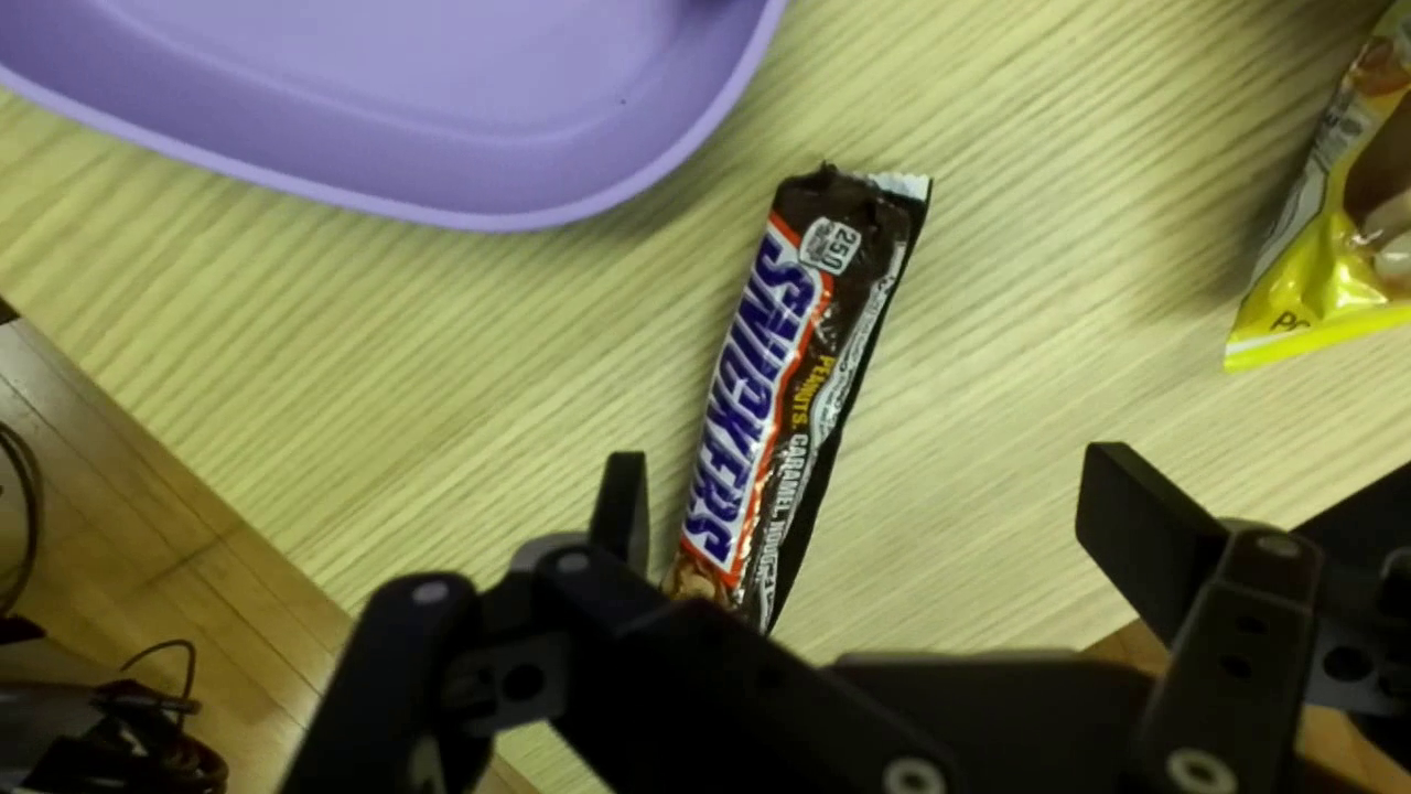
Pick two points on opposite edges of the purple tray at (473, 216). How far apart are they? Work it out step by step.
True span ≈ 12.7 cm
Edges: (64, 116), (725, 116)
Apparent span = 725 - 64 = 661 px
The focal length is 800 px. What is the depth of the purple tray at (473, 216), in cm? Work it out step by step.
Depth = focal length × true span / apparent span = 800 × 12.7 / 661 = 15.4 cm
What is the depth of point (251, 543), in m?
1.043
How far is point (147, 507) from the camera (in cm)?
100.9
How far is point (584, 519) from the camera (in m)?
0.223
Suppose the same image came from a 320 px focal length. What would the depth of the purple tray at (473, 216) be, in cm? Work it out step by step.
Depth = focal length × true span / apparent span = 320 × 12.7 / 661 = 6.1 cm
